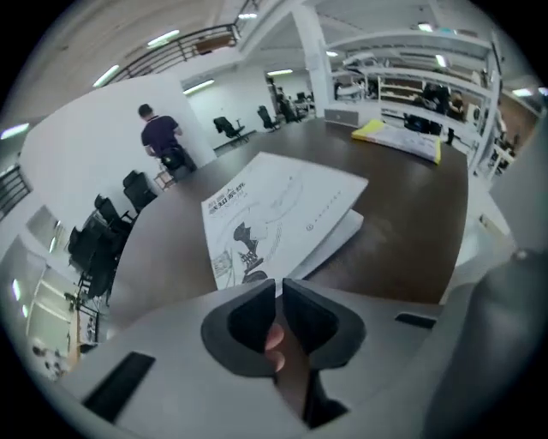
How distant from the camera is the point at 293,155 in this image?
35.5cm

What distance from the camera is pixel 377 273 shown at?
0.118m

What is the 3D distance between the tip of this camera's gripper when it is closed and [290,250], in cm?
4.1

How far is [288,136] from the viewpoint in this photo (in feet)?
1.631

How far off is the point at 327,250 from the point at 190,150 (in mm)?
2652

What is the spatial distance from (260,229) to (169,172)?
1.812 meters

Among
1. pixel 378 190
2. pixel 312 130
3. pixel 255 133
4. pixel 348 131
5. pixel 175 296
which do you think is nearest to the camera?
pixel 175 296

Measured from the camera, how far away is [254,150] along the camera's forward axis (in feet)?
1.588

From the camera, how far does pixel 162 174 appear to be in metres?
1.701

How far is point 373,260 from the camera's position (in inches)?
5.03

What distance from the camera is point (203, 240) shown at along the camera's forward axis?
217 millimetres

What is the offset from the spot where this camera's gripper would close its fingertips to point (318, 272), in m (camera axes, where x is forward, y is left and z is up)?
(0.031, -0.042, -0.011)

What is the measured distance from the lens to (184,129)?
166.4 cm

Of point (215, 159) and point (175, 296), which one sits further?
point (215, 159)

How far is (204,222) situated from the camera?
0.793 feet

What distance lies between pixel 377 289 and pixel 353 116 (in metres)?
0.585

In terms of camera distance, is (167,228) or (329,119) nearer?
(167,228)

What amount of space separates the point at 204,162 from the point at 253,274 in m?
2.627

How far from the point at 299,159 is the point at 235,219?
0.793 feet

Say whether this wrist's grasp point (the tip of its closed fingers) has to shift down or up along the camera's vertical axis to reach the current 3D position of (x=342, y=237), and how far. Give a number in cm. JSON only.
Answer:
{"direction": "up", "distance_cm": 2.8}

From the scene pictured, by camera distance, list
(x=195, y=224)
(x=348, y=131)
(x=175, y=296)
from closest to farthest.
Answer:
(x=175, y=296)
(x=195, y=224)
(x=348, y=131)

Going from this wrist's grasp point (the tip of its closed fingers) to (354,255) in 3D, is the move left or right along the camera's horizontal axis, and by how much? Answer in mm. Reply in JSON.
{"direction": "right", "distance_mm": 88}

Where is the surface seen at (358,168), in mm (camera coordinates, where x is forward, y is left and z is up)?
(241, -179, 107)

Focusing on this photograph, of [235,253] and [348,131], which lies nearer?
[235,253]

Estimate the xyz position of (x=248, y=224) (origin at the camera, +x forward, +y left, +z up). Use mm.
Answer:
(192, 41, -10)

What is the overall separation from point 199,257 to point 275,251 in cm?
13.6

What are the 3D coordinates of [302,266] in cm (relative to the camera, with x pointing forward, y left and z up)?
(15.1, -3.3, -6.0)
